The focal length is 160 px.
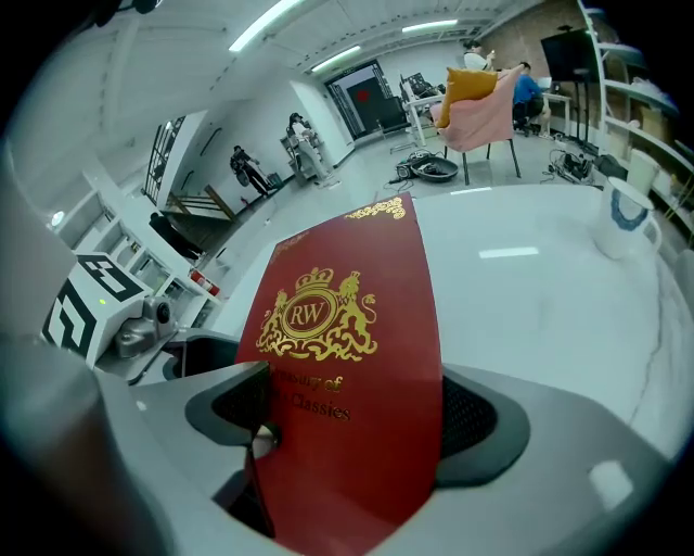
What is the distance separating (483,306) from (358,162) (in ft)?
11.972

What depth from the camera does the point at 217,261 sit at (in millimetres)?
2019

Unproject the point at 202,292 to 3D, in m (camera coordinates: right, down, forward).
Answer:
(-1.562, 0.115, 1.429)

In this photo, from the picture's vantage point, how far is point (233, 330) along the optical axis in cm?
31.6

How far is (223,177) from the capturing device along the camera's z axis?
3.746 metres

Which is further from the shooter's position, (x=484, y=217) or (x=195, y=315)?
(x=195, y=315)

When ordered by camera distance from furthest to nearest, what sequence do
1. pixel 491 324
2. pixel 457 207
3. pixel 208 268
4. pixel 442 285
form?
pixel 208 268 > pixel 457 207 > pixel 442 285 > pixel 491 324

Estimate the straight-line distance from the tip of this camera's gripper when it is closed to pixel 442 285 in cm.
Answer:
15.3

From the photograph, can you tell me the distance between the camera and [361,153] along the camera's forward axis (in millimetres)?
3542

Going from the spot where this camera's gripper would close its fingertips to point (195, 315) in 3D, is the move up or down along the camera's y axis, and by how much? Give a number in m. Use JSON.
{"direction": "down", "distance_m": 0.296}

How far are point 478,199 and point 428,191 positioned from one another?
3.653 ft

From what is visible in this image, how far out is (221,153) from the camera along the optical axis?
3141 mm

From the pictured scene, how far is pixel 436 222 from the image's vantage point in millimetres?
252

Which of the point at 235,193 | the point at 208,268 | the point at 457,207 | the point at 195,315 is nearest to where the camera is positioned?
the point at 457,207

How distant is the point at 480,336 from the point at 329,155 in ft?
14.178

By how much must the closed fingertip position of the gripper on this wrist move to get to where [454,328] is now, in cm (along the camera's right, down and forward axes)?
(11.7, -0.5, 4.1)

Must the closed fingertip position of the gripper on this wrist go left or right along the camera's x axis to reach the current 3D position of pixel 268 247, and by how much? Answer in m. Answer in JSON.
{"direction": "left", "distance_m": 0.265}

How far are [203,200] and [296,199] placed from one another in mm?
3275

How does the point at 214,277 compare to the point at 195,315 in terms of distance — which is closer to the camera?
the point at 195,315

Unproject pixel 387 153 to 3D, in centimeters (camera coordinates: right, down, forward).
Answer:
(73.4, -233.0, 249.3)

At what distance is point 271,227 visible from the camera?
2.385m

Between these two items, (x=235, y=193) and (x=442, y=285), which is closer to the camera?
(x=442, y=285)

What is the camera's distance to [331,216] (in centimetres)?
155.8

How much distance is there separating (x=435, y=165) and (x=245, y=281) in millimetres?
1623

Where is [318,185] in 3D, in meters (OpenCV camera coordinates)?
(-0.560, -1.872, 2.883)

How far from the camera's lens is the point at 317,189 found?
2.674 metres

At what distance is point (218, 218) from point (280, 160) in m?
2.462
